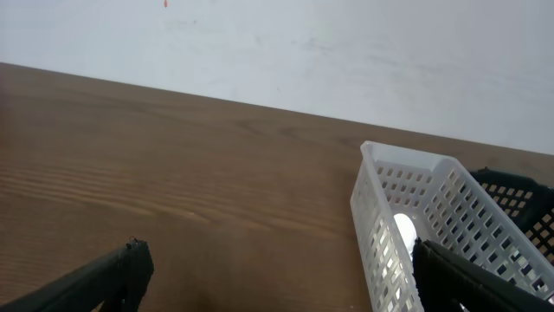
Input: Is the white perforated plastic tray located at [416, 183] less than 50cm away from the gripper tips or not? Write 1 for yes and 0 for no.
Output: 1
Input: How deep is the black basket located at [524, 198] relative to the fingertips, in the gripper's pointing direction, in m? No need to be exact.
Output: approximately 0.23m
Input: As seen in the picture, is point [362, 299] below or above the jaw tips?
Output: below
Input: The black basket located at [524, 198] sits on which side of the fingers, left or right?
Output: right
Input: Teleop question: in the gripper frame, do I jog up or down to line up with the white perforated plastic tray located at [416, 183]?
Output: down
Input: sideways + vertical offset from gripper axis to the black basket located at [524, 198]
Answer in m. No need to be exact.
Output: right: 0.32m / down: 0.13m
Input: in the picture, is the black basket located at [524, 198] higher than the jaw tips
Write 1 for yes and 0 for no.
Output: 1
